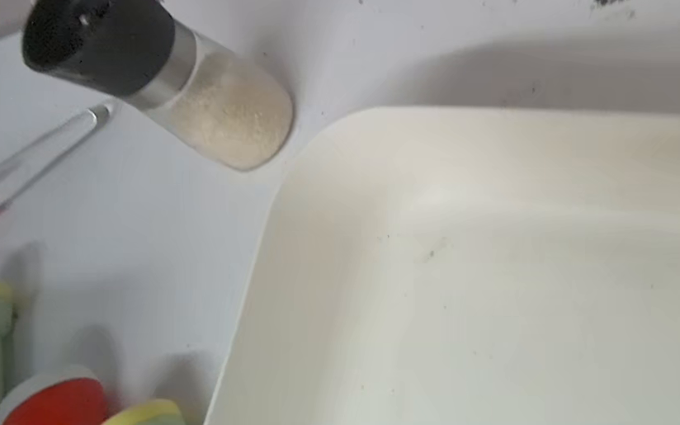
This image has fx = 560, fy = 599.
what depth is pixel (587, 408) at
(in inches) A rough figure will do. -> It's 9 inches away.
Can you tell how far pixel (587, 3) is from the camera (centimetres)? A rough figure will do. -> Around 29 centimetres.
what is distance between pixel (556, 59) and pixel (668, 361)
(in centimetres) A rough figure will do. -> Approximately 16 centimetres.
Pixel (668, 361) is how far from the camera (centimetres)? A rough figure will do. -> 21 centimetres, roughly.
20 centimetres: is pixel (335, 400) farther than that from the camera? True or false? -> true
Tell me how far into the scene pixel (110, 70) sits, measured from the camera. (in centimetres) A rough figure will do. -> Somewhere near 30 centimetres.
